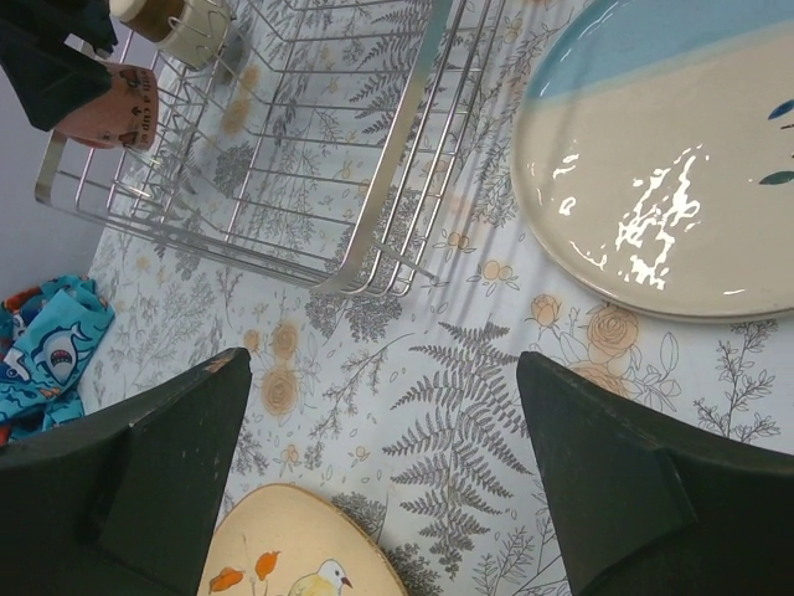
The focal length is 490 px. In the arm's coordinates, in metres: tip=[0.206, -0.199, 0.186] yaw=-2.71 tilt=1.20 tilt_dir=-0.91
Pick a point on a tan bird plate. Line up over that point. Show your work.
Tan bird plate: pixel (282, 543)
Going straight down, the gripper lands at: (530, 394)
Gap right in the picture ≈ -0.185 m
Gap up in the picture ≈ -0.101 m
Picture right, in the arm's axes = (cos(yaw), sin(yaw)) = (cos(-2.71), sin(-2.71)) = (-0.908, -0.418)
Picture up, in the arm's axes = (-sin(yaw), cos(yaw)) = (0.418, -0.908)
Move = gap right × picture right + gap up × picture up = -0.185 × (-0.908, -0.418) + (-0.101) × (0.418, -0.908) = (0.126, 0.169) m
Target = tip + move = (0.206, -0.199) + (0.126, 0.169) = (0.332, -0.030) m
Length of the move = √(0.126² + 0.169²) = 0.211 m
Lined up before moving (within 0.02 m)? 0.211 ≥ 0.02, so no
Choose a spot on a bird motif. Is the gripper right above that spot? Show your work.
Bird motif: pixel (326, 576)
Going straight down, the gripper lands at: (530, 394)
Gap right in the picture ≈ -0.145 m
Gap up in the picture ≈ -0.118 m
Picture right, in the arm's axes = (cos(yaw), sin(yaw)) = (cos(-2.71), sin(-2.71)) = (-0.908, -0.418)
Picture up, in the arm's axes = (-sin(yaw), cos(yaw)) = (0.418, -0.908)
Move = gap right × picture right + gap up × picture up = -0.145 × (-0.908, -0.418) + (-0.118) × (0.418, -0.908) = (0.082, 0.168) m
Target = tip + move = (0.206, -0.199) + (0.082, 0.168) = (0.288, -0.031) m
Length of the move = √(0.082² + 0.168²) = 0.187 m
Lined up (within 0.02 m)? 0.187 ≥ 0.02, so no
